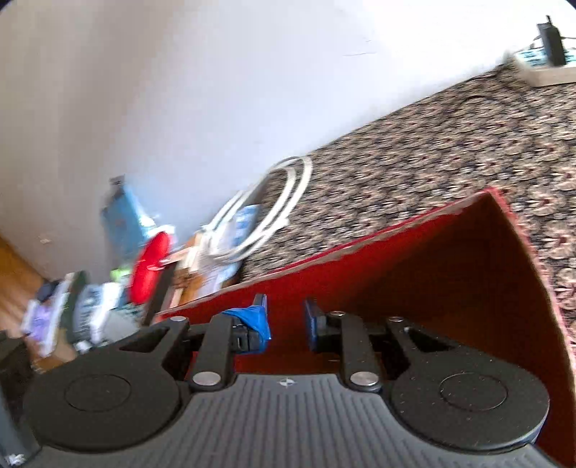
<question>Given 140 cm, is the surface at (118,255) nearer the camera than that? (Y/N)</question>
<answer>Y</answer>
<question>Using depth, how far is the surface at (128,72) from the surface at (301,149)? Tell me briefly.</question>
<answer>About 43.6 cm, straight-line.</answer>
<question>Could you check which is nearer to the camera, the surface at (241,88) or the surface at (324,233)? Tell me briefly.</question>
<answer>Going with the surface at (324,233).</answer>
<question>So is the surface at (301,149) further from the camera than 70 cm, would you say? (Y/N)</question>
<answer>N</answer>
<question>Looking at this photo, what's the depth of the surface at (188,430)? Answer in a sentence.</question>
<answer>I'd say 3.9 cm.</answer>
